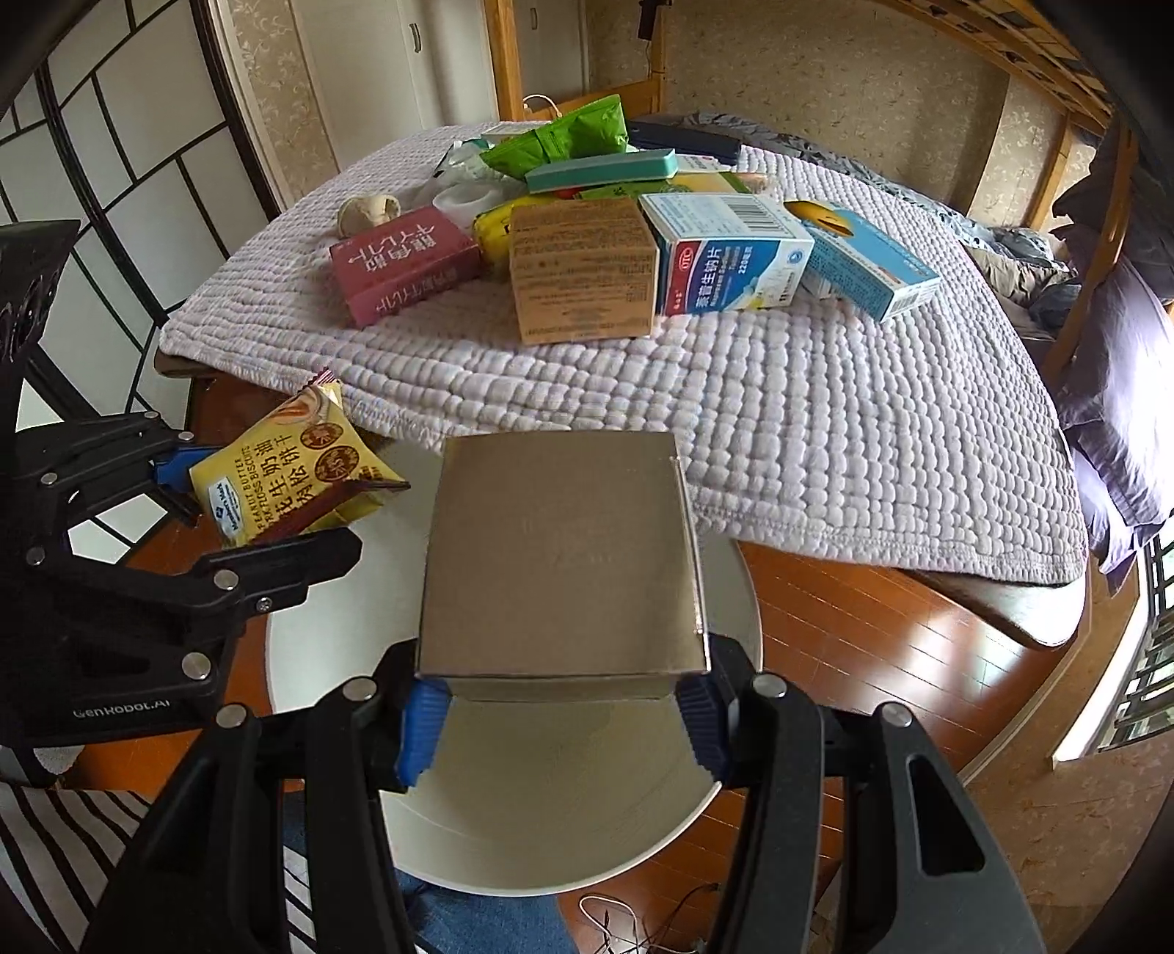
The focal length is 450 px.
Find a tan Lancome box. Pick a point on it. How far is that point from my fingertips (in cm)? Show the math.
Where the fingertips would meet: at (569, 618), depth: about 12.9 cm
Tan Lancome box: at (564, 564), depth: about 8.2 cm
Ahead = object depth - fingertip depth = 8.2 - 12.9 = -4.7 cm
Right of the fingertips: about -0.1 cm
Down from the fingertips: about -2.4 cm
Distance = sqrt(ahead^2 + right^2 + down^2) = sqrt((-4.7)^2 + (-0.1)^2 + (-2.4)^2) = 5.3 cm
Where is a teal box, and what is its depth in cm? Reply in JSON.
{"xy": [858, 263], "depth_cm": 16.5}
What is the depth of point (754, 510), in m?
0.155
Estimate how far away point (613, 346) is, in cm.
19.3
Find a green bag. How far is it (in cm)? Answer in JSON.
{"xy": [588, 130], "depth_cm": 22.2}
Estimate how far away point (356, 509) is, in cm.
12.3
